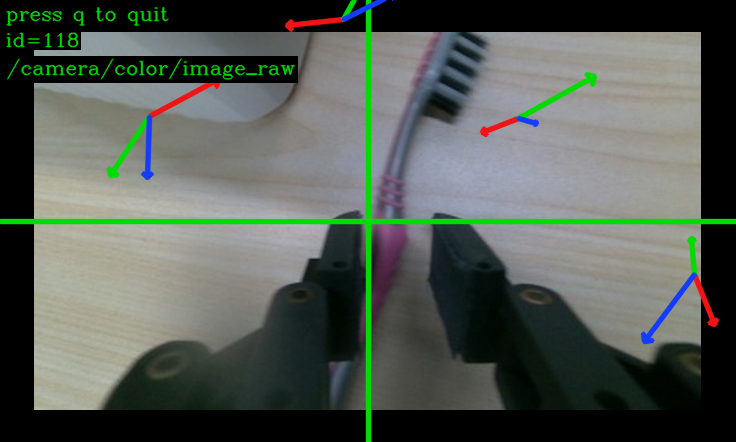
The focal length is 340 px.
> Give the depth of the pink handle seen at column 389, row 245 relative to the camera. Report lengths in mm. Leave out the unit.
93
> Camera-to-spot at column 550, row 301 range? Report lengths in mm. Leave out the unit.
67
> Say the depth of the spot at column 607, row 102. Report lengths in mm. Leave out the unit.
111
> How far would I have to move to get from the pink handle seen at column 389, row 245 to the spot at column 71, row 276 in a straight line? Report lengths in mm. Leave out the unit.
124
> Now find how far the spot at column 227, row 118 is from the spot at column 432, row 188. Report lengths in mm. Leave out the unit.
73
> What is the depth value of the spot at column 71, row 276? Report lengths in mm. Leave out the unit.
128
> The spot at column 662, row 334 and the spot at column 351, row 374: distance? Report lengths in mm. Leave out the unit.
98
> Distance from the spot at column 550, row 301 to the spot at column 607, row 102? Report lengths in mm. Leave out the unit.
82
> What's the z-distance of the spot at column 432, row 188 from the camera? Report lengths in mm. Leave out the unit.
116
